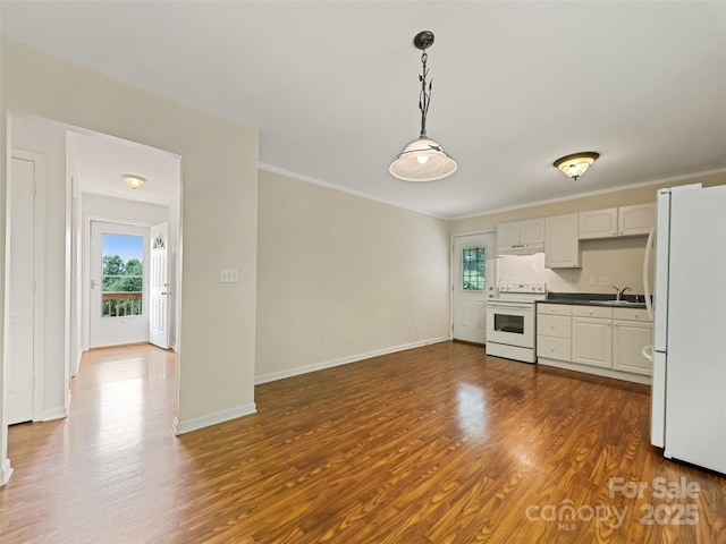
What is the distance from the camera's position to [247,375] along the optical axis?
109 inches

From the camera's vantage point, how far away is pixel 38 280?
8.46 feet

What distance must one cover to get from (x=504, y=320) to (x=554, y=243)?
4.70ft

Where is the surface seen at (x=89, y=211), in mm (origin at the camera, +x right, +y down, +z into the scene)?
(-4478, -992, 4992)

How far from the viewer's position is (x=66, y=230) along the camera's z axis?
8.98 feet

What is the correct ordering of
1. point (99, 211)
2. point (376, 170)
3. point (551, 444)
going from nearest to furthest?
point (551, 444) < point (376, 170) < point (99, 211)

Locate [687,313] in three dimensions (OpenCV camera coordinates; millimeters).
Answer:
(2207, 281, 2074)

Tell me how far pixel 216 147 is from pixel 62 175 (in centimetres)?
140

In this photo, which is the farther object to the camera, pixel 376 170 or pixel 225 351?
pixel 376 170

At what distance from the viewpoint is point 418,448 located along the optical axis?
223 centimetres

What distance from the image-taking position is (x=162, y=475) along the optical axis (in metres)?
1.88

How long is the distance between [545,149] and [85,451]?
4.71 metres

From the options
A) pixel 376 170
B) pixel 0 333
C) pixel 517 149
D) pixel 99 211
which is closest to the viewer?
pixel 0 333

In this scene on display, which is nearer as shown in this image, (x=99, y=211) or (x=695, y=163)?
(x=695, y=163)

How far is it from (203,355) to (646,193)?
570 centimetres

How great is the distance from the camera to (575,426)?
257cm

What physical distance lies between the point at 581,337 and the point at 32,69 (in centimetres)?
588

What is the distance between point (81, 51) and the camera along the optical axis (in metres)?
1.90

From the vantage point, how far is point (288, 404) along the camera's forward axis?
3002 mm

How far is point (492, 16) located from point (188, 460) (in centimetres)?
321

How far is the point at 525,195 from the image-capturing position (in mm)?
4840

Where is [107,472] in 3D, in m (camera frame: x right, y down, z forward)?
(-1.60, 1.25, 1.91)

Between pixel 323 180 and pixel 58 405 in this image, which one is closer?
pixel 58 405
